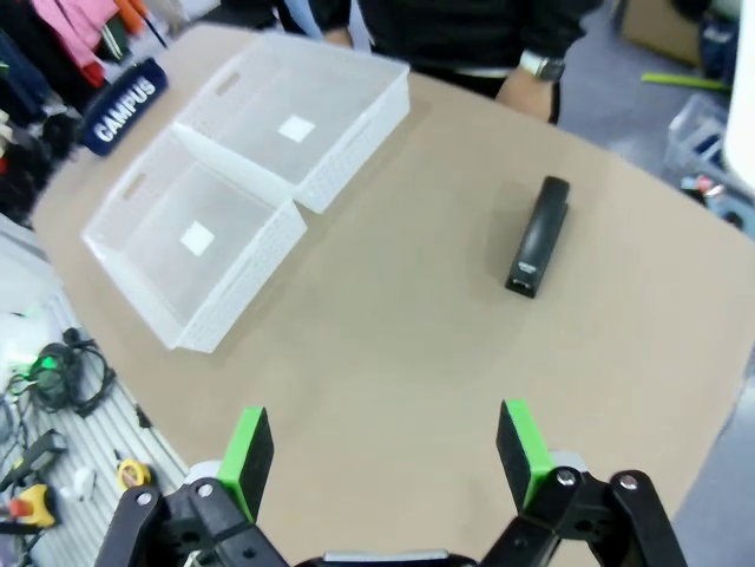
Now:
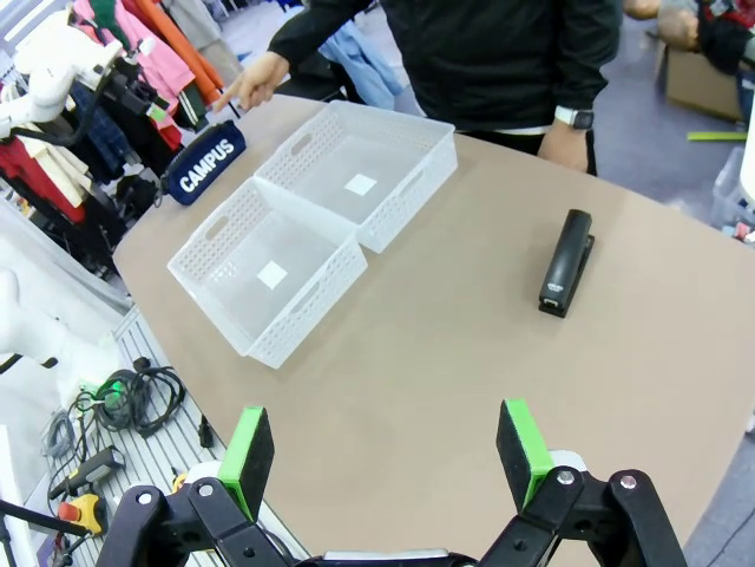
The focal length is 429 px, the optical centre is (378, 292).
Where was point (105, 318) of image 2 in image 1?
[36, 274]
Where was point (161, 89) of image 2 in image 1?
[81, 24]
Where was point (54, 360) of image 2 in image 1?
out of view
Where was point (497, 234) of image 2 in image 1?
[456, 194]
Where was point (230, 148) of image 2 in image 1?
[151, 89]
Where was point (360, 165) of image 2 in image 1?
[296, 107]
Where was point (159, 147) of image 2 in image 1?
[82, 85]
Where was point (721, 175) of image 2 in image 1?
[676, 120]
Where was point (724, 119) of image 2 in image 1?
[682, 63]
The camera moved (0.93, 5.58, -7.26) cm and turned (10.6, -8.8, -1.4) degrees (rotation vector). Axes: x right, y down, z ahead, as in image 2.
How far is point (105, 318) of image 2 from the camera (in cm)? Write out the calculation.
Match in image 1: (36, 274)
Lens distortion: too large to triangulate
Depth ≈ 183.9 cm
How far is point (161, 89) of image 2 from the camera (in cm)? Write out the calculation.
Match in image 1: (81, 24)
Lens distortion: too large to triangulate
Depth ≈ 159.9 cm
